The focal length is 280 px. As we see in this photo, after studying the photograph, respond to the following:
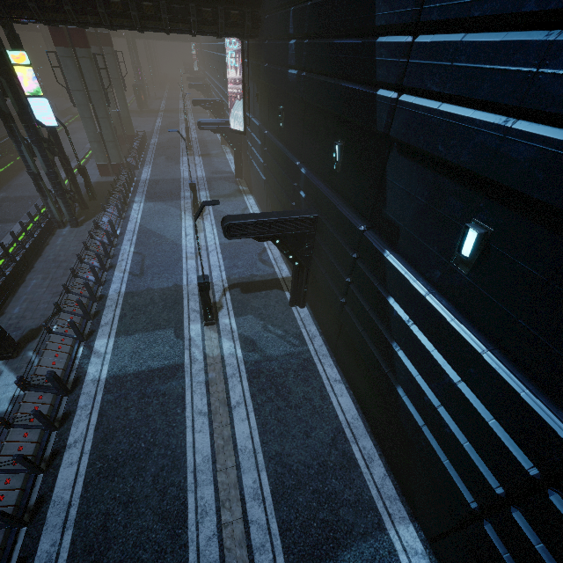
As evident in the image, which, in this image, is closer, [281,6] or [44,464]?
[44,464]

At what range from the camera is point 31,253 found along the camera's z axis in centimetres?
1554

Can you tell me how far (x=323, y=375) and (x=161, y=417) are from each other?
233 inches

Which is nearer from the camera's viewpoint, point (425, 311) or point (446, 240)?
point (446, 240)

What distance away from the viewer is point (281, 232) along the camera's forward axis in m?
10.8

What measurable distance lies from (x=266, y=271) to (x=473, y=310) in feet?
38.5

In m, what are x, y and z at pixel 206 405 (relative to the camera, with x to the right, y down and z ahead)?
(-2.63, 4.33, 9.86)

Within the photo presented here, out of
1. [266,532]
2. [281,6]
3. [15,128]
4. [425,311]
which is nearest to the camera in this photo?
[425,311]

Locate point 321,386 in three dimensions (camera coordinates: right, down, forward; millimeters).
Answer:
(1506, 3956, 10594)

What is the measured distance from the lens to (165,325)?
12531 mm

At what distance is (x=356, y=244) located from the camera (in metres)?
8.39

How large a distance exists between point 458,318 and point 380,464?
19.6 feet

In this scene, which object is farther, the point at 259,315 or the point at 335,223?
the point at 259,315

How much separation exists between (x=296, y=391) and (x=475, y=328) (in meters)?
6.82

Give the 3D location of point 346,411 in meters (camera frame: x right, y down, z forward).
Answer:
(2.28, 4.57, 9.91)

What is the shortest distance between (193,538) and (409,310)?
7.85 metres

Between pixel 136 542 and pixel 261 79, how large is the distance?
66.1ft

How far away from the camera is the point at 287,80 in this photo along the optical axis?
1202cm

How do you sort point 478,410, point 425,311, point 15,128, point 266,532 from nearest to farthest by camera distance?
1. point 478,410
2. point 425,311
3. point 266,532
4. point 15,128

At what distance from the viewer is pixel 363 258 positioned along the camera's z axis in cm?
803

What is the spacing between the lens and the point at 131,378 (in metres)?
10.5

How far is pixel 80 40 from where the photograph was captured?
19844mm

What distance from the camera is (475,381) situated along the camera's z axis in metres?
5.00
